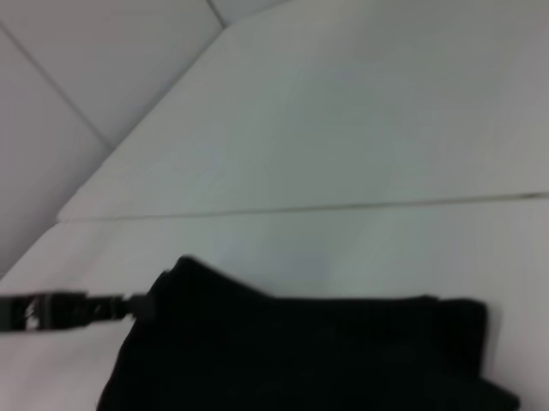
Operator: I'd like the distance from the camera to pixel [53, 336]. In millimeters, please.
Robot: 554 mm, roughly.
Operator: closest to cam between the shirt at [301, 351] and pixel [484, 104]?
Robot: The shirt at [301, 351], I think.
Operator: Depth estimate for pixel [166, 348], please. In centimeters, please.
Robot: The depth is 42.7 cm.
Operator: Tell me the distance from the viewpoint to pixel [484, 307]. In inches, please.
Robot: 12.4 in or so.
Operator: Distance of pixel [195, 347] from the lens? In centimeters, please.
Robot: 41.2 cm from the camera.
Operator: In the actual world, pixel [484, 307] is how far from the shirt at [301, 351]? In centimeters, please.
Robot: Roughly 12.3 cm.
